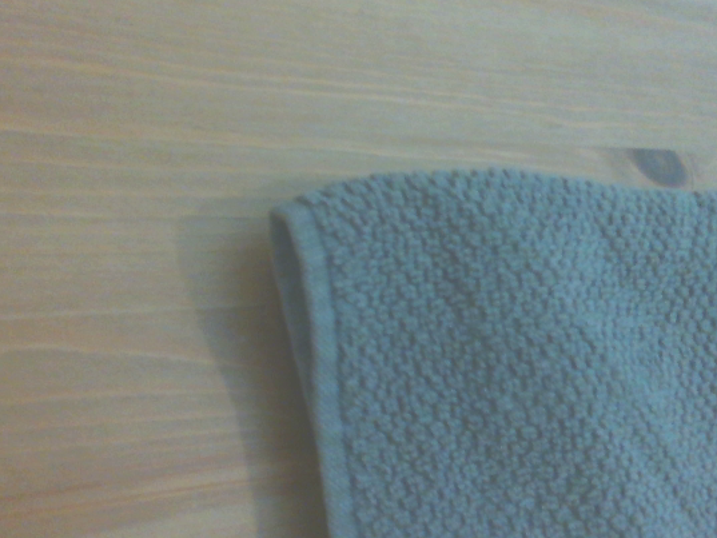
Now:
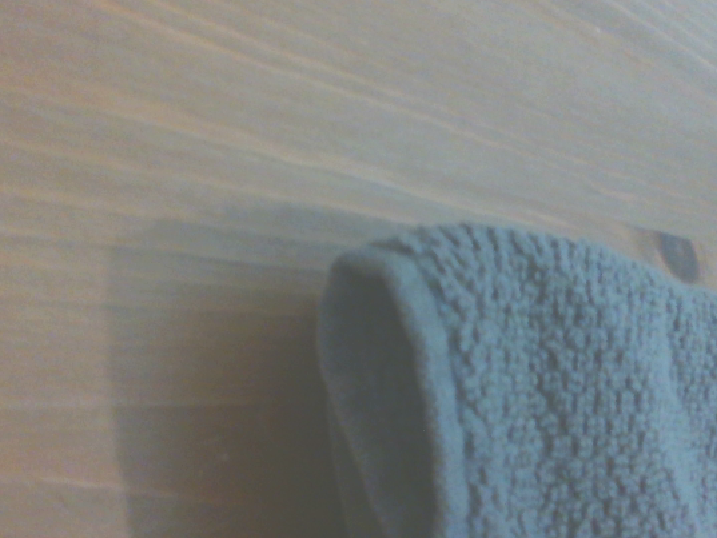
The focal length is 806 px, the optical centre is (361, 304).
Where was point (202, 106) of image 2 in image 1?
[204, 122]
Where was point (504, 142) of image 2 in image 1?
[458, 102]
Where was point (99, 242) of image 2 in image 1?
[146, 216]
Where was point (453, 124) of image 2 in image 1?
[408, 98]
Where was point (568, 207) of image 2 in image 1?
[528, 143]
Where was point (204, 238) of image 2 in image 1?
[215, 205]
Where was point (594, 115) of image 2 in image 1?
[552, 64]
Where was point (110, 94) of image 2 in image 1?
[142, 126]
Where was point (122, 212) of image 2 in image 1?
[158, 196]
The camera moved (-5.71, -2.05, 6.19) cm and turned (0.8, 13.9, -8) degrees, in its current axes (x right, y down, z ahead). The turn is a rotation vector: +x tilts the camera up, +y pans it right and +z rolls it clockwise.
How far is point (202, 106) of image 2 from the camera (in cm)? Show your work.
In image 1: (204, 122)
Lens distortion: small
Without the rotation = (204, 122) rotated by (-0.8, -13.9, 8) degrees = (17, 84)
Shift in x = 17 − 202 = -185 px
Pixels from centre = 17 − 361 = -344 px
Depth = (focal length × move right − pixels from centre × move ahead) / shift = (806 × (-5.71) − (-344) × 6.19) / (-185) = (-4602.26 − (-2129.36)) / (-185) = -2472.9 / (-185) = 13.4 cm
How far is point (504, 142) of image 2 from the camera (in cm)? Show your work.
In image 1: (458, 102)
Lens distortion: small
Without the rotation = (458, 102) rotated by (-0.8, -13.9, 8) degrees = (288, 116)
Shift in x = 288 − 504 = -216 px
Pixels from centre = 288 − 361 = -73 px
Depth = (focal length × move right − pixels from centre × move ahead) / shift = (806 × (-5.71) − (-73) × 6.19) / (-216) = (-4602.26 − (-451.87)) / (-216) = -4150.39 / (-216) = 19.2 cm
